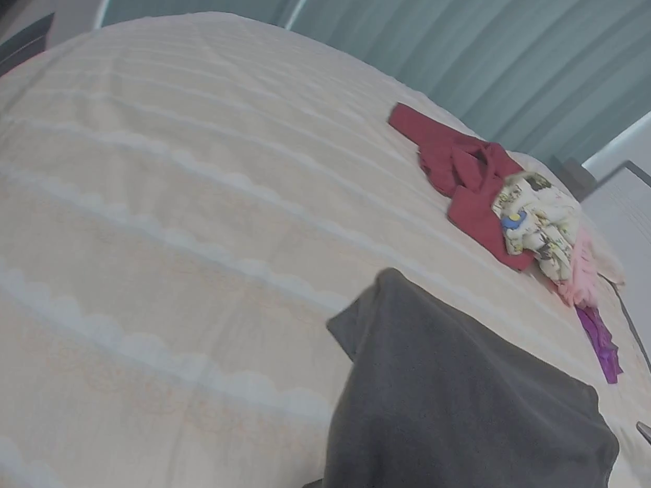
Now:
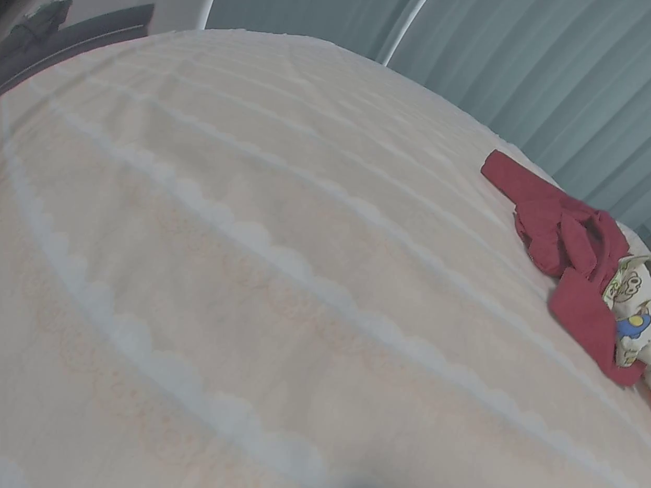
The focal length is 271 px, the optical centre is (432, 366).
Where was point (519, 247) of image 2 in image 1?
[421, 177]
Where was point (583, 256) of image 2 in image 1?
[471, 177]
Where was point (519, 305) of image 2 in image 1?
[422, 214]
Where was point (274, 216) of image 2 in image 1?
[247, 168]
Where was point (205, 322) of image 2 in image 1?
[226, 226]
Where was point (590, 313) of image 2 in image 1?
[478, 215]
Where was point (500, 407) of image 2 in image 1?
[413, 268]
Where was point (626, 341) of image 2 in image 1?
[509, 232]
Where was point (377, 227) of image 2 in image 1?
[314, 170]
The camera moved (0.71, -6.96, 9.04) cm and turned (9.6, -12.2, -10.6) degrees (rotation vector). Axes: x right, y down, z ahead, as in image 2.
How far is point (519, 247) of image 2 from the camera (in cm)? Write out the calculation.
Same point in image 1: (421, 177)
Lens distortion: too large to triangulate
Depth ~ 28.7 cm
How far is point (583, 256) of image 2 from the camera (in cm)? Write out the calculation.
Same point in image 1: (471, 177)
Lens distortion: too large to triangulate
Depth ~ 25.2 cm
